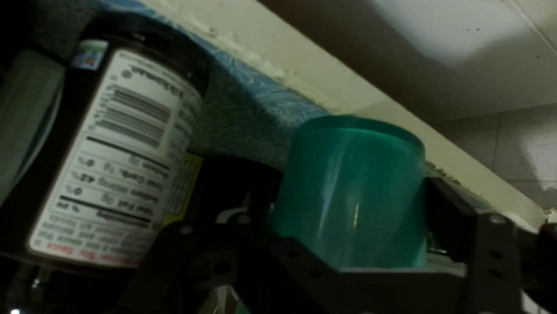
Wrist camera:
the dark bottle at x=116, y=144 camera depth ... 9.8 cm
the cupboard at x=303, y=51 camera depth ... 13.3 cm
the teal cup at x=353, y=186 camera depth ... 13.9 cm
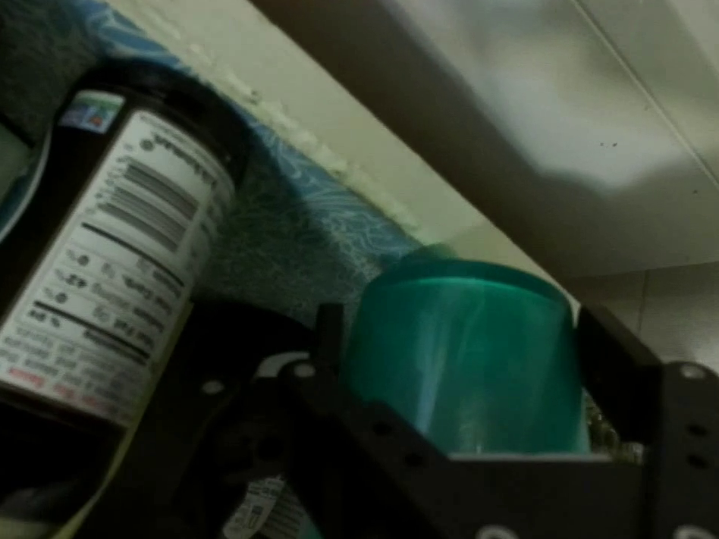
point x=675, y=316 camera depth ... 36.9 cm
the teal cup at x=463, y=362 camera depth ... 14.6 cm
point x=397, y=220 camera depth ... 16.3 cm
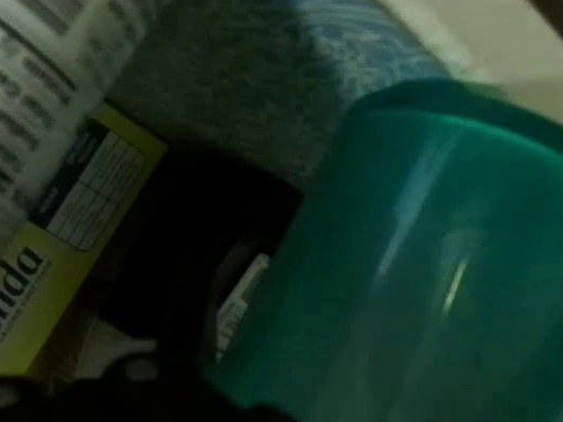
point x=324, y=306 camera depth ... 14.3 cm
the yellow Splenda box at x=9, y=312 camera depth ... 32.4 cm
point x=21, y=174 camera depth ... 11.9 cm
